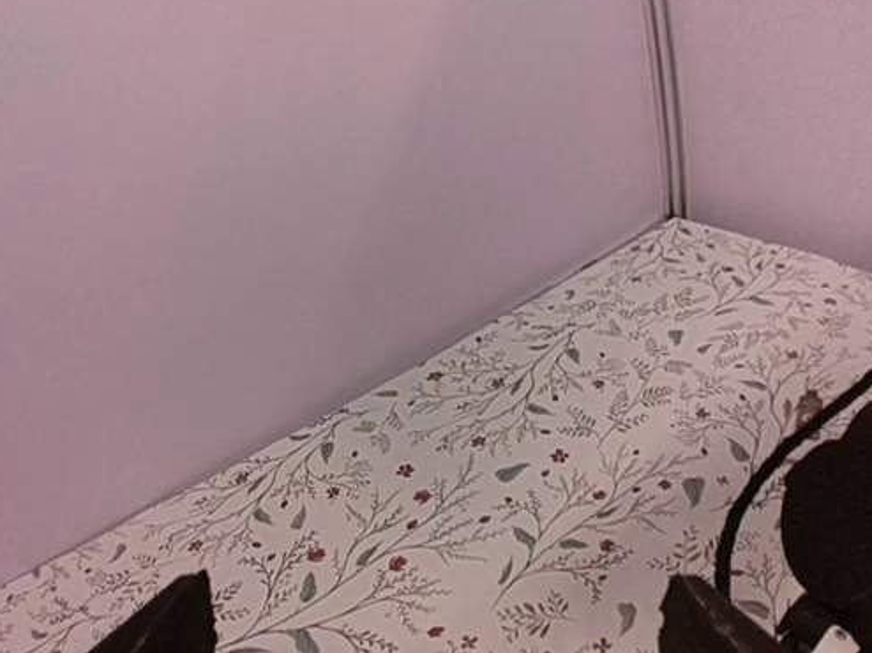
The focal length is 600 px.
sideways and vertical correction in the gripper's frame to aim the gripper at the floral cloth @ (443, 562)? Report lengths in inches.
It's 0.2 in to the right and 11.2 in down in the gripper's frame.
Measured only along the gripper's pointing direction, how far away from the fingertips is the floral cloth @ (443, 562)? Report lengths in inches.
Around 10.0 in forward.
